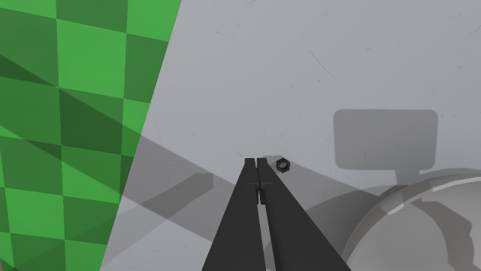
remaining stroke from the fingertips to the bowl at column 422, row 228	2.9 centimetres.
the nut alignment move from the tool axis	2.5 centimetres to the right, then 1.4 centimetres down.
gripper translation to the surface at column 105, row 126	10.9 centimetres to the left, then 2.1 centimetres up, then 2.5 centimetres forward.
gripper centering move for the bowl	14.8 centimetres to the right, then 7.3 centimetres down.
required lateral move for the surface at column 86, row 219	Left.
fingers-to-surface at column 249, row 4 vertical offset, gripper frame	10.2 centimetres up.
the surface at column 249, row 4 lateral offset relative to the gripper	0.4 centimetres to the left.
